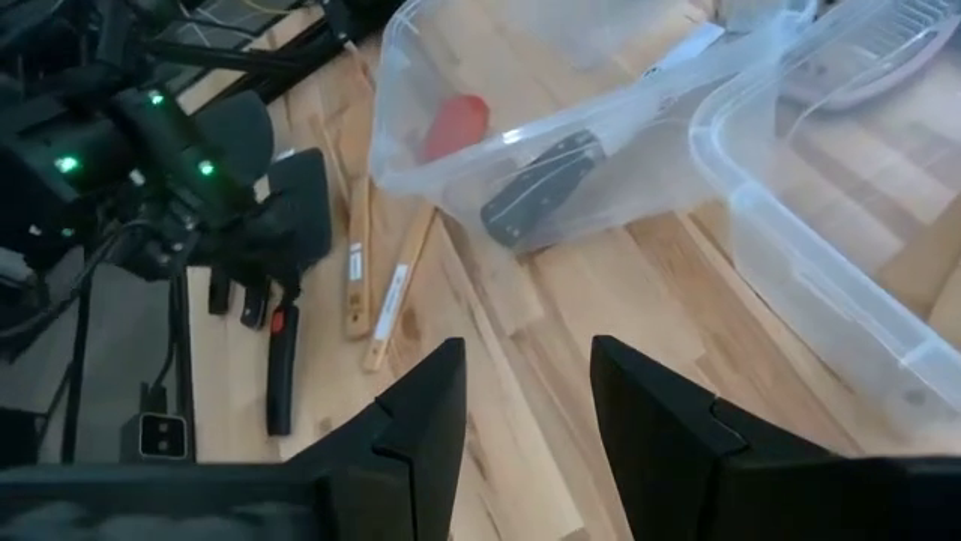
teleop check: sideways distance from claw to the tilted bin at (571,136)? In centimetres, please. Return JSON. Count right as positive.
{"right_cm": 3.5}

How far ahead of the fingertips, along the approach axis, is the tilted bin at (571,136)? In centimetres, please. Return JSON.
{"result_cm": 18.3}

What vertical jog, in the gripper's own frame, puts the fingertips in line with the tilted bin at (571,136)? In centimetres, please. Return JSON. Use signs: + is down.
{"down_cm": -3.1}

